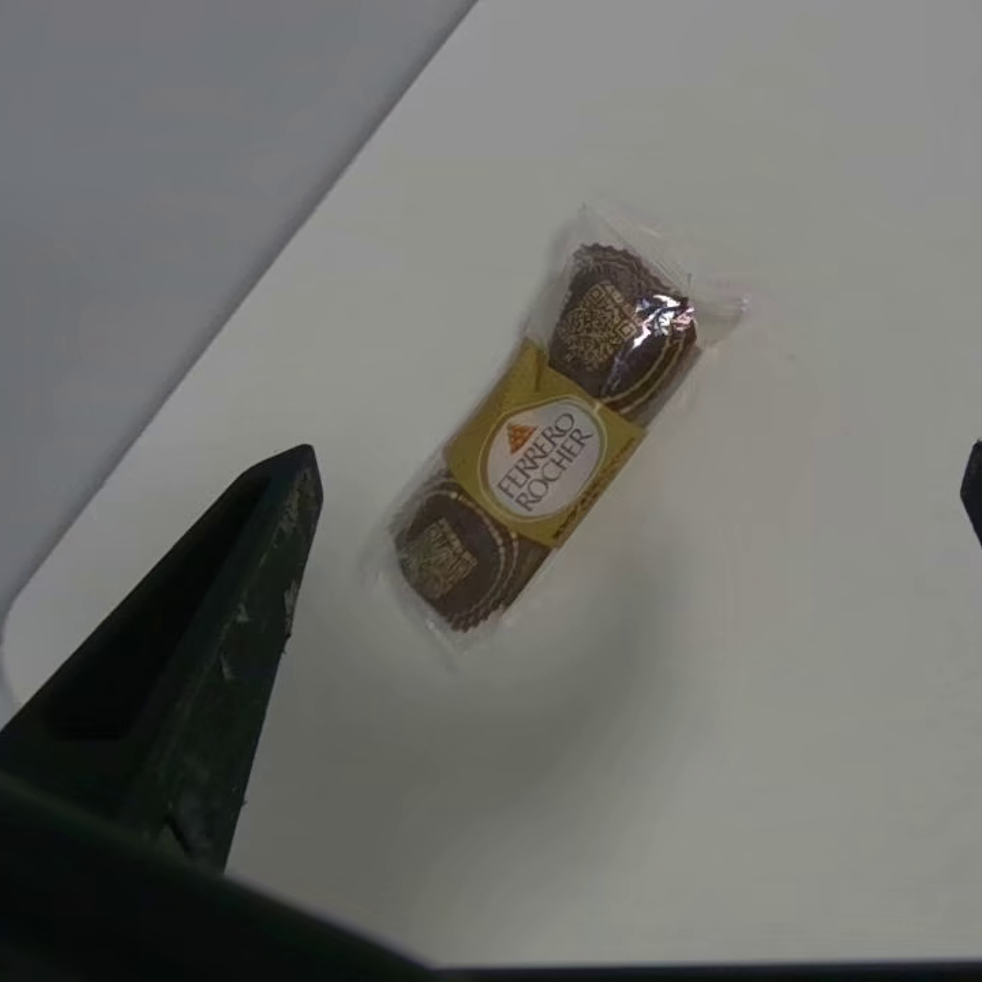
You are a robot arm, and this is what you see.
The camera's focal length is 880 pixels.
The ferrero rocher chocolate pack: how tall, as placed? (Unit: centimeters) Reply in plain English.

Its top is 3.8cm up.

